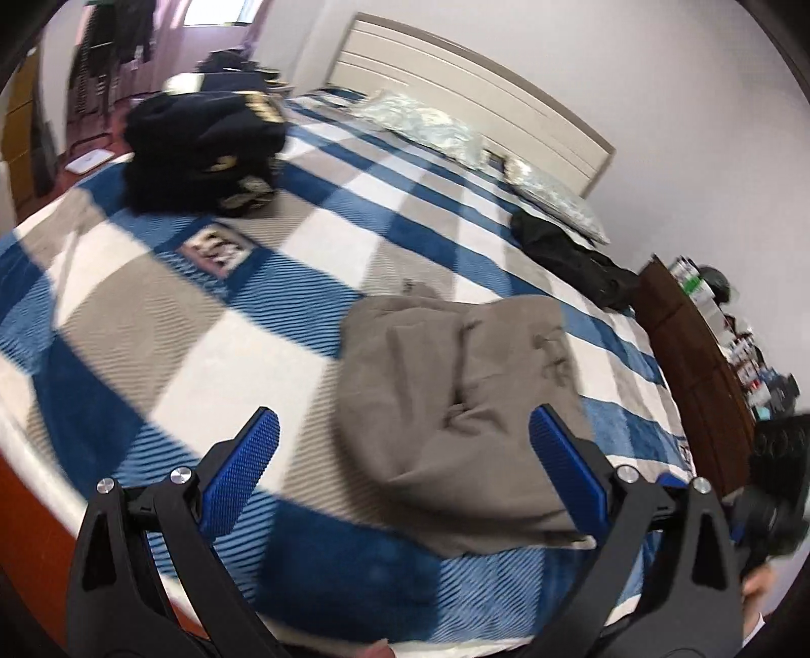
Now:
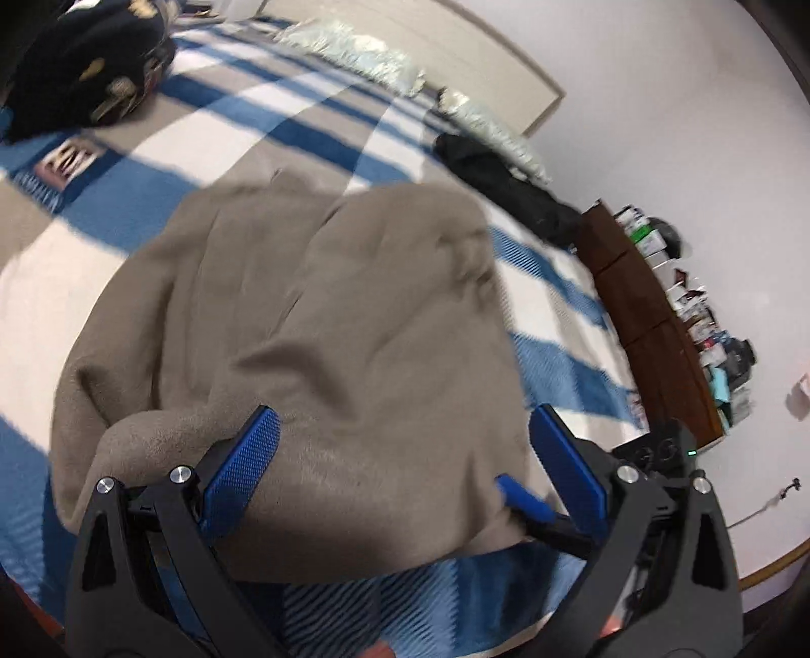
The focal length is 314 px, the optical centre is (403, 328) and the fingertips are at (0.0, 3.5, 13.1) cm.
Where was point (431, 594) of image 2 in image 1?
[527, 577]
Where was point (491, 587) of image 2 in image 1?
[562, 580]
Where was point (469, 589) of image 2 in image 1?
[549, 578]
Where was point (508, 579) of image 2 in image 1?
[575, 574]
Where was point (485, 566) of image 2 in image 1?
[562, 562]
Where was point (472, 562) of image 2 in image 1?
[554, 556]
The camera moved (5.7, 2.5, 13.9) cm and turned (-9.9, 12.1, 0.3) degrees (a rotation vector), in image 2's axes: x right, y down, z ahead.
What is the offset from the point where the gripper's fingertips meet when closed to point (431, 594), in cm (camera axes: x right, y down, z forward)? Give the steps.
In image 1: (527, 577)
Lens distortion: too large to triangulate
Depth ~ 18.5 cm
Right of the camera ~ 2.3 cm
Down from the camera ~ 21.6 cm
From the fingertips = (right, down, depth) - fingertips = (2.3, 21.6, 18.5) - (0.0, 3.5, 13.1) = (2.3, 18.1, 5.4) cm
Would closing now pinch that exact spot? no
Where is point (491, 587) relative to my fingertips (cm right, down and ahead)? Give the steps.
In image 1: (562, 580)
Lens distortion: too large to triangulate
Depth ~ 21.0 cm
Right of the camera ~ 8.3 cm
Down from the camera ~ 24.3 cm
From the fingertips = (right, down, depth) - fingertips = (8.3, 24.3, 21.0) - (0.0, 3.5, 13.1) = (8.3, 20.8, 7.9) cm
Would closing now pinch that exact spot? no
